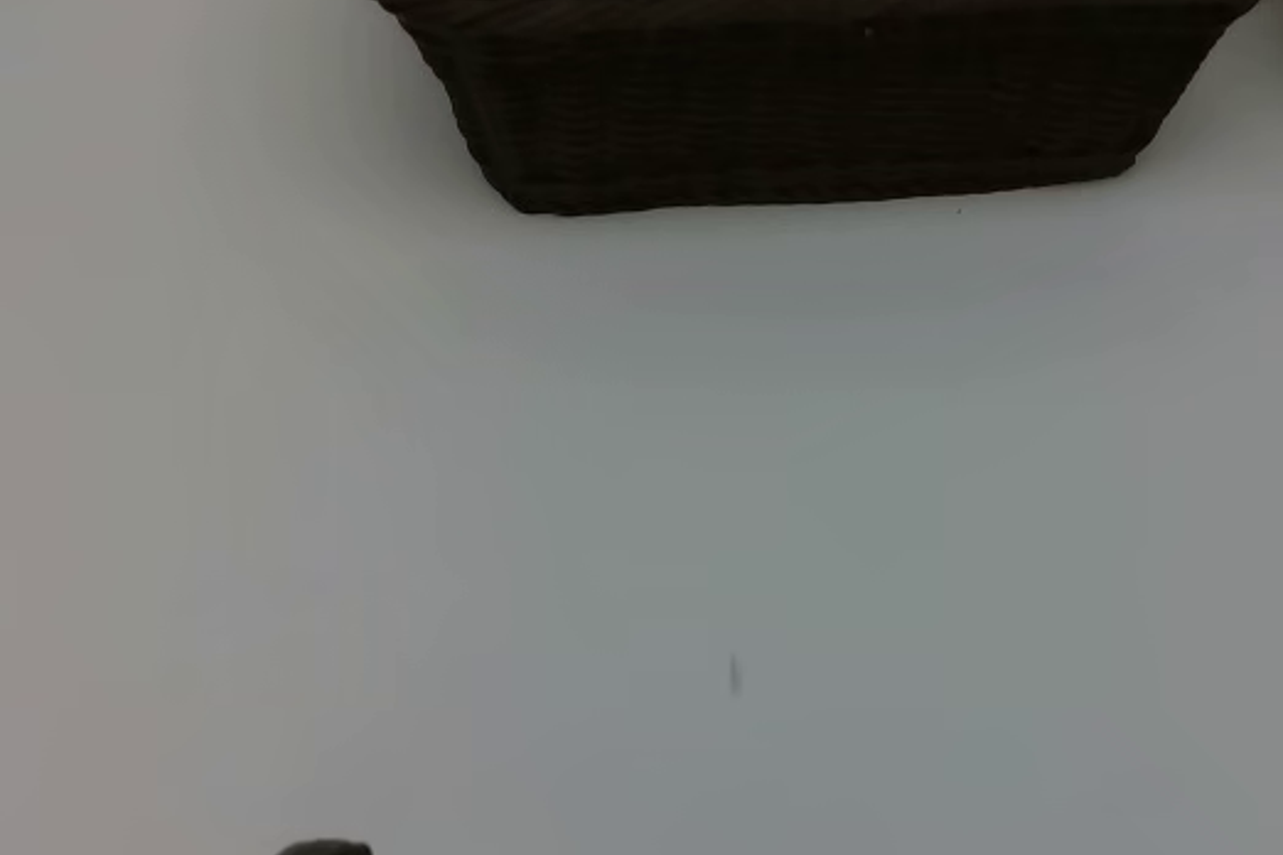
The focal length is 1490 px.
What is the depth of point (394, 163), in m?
0.558
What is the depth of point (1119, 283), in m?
0.532
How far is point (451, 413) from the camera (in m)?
0.478
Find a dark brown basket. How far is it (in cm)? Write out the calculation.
Location: (812, 94)
Opposite edges: (431, 68), (1198, 68)
Size in pixels = 1198 - 431 = 767 px
True size ≈ 25.7 cm
Depth = focal length · true size / size in pixels = 1490 · 25.7 / 767 = 49.9 cm
